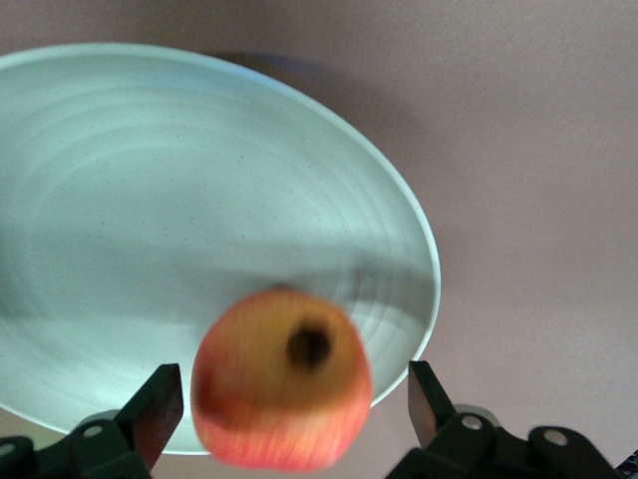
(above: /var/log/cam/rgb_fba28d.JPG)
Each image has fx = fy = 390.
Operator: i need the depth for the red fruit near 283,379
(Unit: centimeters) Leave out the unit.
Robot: 14.6
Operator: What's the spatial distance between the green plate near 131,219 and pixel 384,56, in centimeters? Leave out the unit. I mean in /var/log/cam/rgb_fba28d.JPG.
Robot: 11.8
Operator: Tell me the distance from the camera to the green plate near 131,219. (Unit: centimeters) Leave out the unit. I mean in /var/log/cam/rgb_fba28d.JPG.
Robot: 15.9
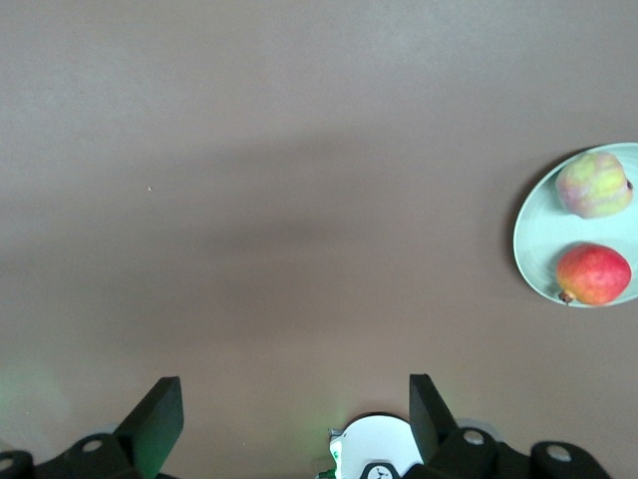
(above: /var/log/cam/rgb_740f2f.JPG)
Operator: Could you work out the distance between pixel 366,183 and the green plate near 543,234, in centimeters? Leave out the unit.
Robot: 25.1
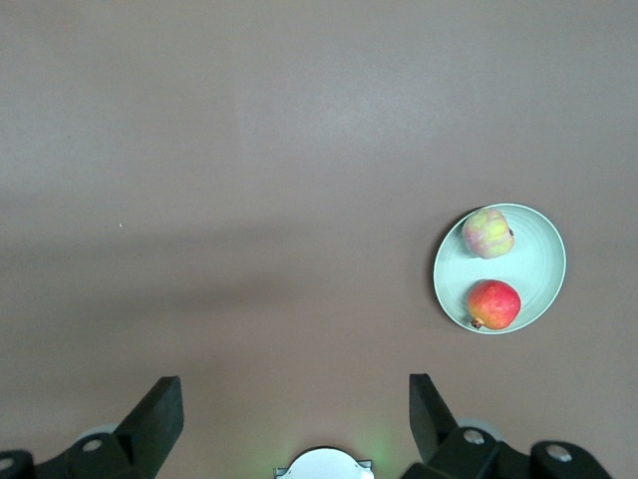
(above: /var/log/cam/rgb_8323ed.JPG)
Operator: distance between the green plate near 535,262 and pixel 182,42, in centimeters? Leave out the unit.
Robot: 66.7
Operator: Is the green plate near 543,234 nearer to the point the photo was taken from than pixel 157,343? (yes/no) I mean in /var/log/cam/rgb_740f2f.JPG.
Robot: Yes.
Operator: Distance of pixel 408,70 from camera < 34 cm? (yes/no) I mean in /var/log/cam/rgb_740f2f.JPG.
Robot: No.
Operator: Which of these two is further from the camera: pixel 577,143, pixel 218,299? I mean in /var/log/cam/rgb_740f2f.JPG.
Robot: pixel 218,299
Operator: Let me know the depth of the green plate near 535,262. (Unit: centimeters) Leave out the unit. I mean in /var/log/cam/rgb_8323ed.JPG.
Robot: 65.4
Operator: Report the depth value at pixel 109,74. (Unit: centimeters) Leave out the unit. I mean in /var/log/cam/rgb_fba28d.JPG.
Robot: 12.1
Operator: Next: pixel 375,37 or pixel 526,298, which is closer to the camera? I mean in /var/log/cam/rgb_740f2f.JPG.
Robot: pixel 375,37
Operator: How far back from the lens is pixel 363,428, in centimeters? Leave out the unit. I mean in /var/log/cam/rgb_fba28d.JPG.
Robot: 26.8
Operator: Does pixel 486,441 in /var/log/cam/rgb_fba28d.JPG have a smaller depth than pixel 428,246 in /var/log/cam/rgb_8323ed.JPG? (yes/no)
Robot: Yes.
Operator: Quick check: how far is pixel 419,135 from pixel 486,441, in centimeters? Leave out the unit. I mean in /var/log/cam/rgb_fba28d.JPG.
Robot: 10.8
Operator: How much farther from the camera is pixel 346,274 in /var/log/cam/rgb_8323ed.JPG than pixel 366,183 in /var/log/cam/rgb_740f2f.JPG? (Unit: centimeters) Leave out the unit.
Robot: 12.5
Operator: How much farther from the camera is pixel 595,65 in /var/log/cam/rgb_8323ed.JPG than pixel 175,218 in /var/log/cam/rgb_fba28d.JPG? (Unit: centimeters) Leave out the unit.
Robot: 43.6
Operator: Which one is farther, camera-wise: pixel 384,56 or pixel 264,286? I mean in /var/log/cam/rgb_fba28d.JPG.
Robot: pixel 264,286
